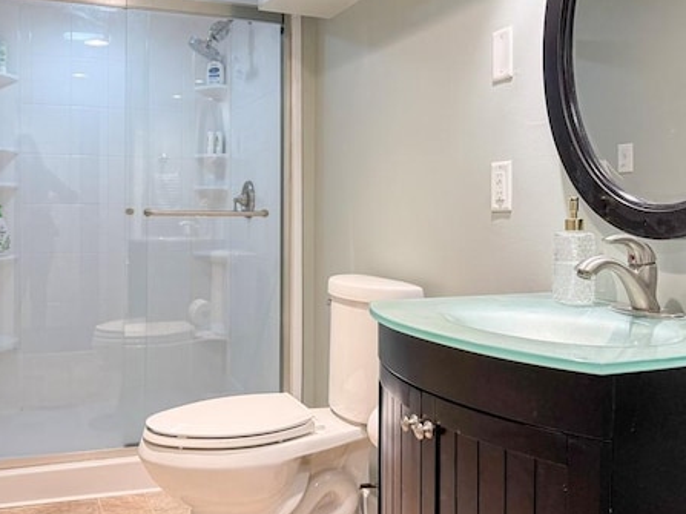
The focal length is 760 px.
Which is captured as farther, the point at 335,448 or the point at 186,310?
the point at 186,310

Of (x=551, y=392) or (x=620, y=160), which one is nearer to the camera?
(x=551, y=392)

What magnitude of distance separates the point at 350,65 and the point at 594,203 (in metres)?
1.48

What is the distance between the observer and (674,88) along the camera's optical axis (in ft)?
4.64

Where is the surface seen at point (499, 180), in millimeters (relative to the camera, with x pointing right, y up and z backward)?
(398, 195, -1915)

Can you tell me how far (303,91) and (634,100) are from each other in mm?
1888

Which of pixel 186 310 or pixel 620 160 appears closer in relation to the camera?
pixel 620 160

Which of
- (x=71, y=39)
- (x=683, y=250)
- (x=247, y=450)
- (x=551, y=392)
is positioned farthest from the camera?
(x=71, y=39)

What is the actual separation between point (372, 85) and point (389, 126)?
21 cm

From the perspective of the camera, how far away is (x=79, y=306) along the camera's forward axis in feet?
10.5

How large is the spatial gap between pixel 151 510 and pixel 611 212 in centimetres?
203

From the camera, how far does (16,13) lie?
118 inches

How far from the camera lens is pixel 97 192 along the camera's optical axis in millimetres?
3163

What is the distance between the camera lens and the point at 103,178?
3164mm

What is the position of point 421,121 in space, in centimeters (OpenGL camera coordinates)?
(24, 41, -230)

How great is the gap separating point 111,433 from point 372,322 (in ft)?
4.87

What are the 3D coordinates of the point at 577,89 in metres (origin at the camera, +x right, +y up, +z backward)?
(0.51, 0.36, -1.63)

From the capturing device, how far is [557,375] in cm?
100

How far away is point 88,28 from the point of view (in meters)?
3.08

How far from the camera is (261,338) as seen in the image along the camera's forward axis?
131 inches

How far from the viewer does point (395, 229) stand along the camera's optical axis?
249 centimetres

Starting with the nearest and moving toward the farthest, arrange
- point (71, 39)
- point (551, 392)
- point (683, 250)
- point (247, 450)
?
point (551, 392), point (683, 250), point (247, 450), point (71, 39)

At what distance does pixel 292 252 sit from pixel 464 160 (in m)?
1.29
